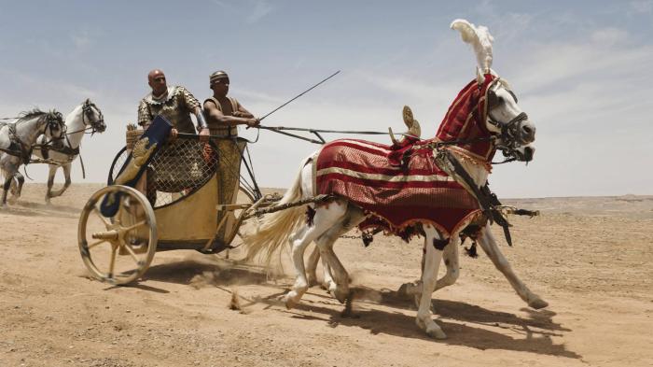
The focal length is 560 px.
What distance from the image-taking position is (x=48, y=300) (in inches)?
193

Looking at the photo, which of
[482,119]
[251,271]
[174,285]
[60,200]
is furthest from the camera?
[60,200]

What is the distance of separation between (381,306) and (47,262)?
14.0 feet

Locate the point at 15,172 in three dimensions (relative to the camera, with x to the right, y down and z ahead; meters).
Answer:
(-8.19, -0.29, 14.84)

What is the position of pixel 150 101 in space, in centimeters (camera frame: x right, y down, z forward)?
(-218, -102, 698)

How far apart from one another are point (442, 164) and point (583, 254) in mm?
7020

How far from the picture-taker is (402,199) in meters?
5.32

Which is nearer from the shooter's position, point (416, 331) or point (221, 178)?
point (416, 331)

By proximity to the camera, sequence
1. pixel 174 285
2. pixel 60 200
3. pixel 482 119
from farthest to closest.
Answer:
1. pixel 60 200
2. pixel 174 285
3. pixel 482 119

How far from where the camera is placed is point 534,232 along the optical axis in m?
14.2

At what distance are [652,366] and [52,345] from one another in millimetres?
4615

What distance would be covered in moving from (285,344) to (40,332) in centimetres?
183

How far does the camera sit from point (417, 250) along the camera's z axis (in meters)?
11.5

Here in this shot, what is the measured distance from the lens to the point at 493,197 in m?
6.03

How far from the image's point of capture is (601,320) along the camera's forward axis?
615cm

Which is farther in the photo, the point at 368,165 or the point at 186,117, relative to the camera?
the point at 186,117

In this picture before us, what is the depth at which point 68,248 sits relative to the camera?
855 centimetres

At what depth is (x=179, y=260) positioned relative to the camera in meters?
8.47

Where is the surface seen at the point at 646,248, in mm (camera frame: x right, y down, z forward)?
(6468, 1318, 11383)

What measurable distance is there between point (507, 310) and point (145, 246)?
14.1ft

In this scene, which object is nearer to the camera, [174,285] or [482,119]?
[482,119]

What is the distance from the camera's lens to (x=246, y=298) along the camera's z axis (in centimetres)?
636

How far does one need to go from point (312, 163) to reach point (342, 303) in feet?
5.12
